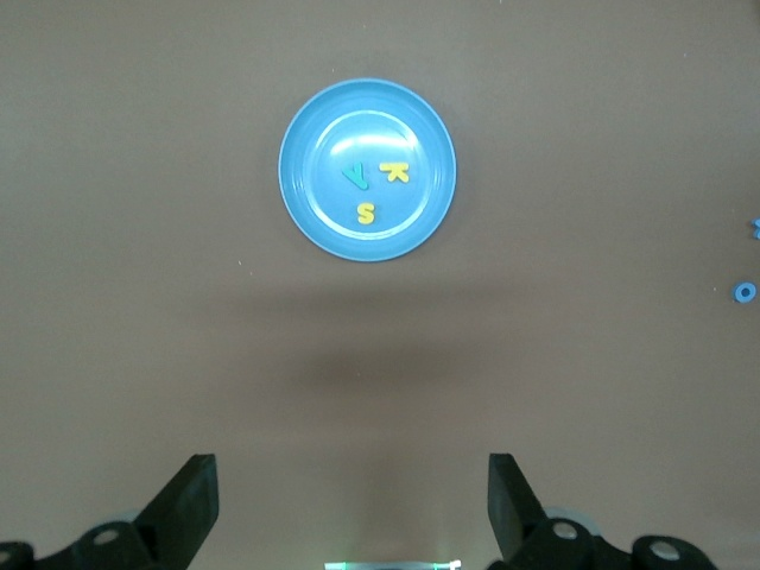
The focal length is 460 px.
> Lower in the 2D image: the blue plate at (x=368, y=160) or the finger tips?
The finger tips.
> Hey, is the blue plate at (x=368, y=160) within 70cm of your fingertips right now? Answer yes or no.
Yes.
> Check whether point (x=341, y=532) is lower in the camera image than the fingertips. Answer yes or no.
Yes.
